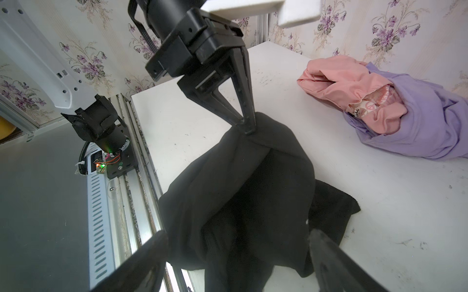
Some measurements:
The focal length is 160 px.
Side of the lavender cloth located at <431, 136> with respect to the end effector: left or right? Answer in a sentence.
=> To grasp the lavender cloth located at <431, 136>, the jaws have to slide right.
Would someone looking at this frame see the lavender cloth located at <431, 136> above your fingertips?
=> Yes.
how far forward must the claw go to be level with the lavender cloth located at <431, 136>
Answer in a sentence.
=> The approach-axis offset between the TCP and the lavender cloth located at <431, 136> is 22.7 cm.
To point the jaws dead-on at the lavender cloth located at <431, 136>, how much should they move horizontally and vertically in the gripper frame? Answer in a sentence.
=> The in-plane displacement from the gripper axis to the lavender cloth located at <431, 136> amounts to 38.3 cm to the right and 4.3 cm down.
